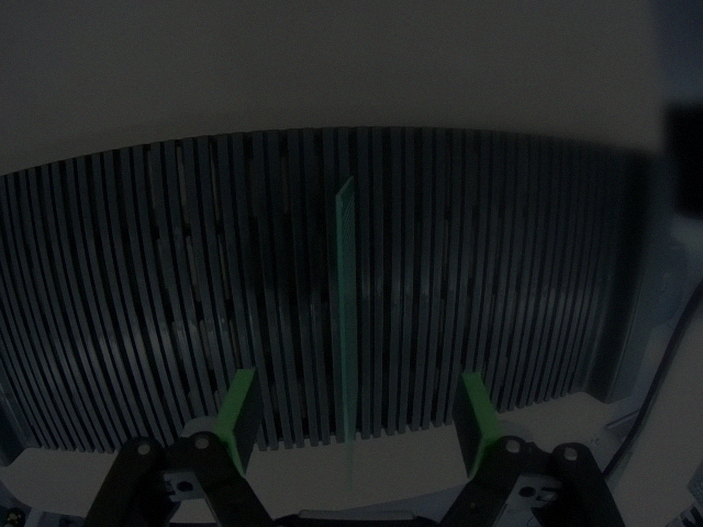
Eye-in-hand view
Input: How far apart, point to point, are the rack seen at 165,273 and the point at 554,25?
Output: 26.8 centimeters
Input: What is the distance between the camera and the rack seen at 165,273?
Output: 17.5 centimeters
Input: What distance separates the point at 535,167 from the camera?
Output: 19.1 centimeters
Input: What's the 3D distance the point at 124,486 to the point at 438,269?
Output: 17.1 centimeters
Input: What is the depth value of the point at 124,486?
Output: 7.5 centimeters
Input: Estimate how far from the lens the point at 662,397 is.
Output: 34.3 centimeters
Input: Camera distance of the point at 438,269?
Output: 20.1 centimeters
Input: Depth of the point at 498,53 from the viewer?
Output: 19.0 centimeters
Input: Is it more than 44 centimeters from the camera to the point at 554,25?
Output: Nope
